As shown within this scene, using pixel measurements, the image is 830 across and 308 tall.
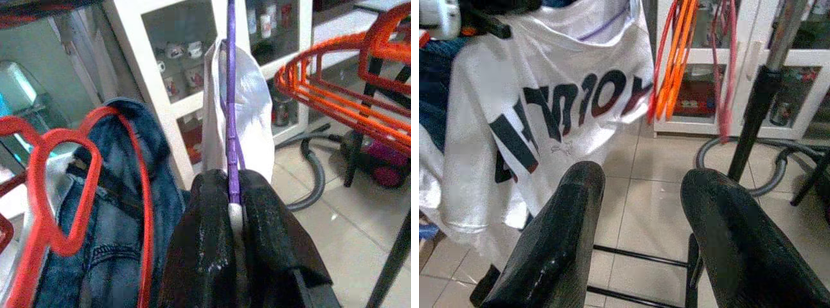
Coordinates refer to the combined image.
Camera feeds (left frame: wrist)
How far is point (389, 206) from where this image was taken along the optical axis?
2.930 ft

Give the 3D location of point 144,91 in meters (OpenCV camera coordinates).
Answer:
(-0.202, -0.203, 0.836)

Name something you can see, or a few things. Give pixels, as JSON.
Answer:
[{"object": "purple hanger", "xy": [230, 89]}]

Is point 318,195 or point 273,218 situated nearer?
point 273,218

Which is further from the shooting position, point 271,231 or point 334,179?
point 334,179

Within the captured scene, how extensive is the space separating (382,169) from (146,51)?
0.912 metres

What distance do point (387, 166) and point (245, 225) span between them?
3.551ft

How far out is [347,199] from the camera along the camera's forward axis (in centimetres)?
94.5

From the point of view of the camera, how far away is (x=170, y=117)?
85.6 centimetres

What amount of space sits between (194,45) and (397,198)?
86.5 centimetres

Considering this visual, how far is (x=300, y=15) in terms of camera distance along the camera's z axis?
88.7 cm

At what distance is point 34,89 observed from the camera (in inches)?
39.45

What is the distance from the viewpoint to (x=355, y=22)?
982 mm

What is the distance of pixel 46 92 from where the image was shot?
1.016 metres

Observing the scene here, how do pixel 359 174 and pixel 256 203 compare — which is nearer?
pixel 256 203

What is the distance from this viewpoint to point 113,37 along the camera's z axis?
82.1cm

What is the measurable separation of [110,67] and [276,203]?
944 millimetres

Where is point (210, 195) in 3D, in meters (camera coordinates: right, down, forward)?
(0.001, 0.012, 0.076)
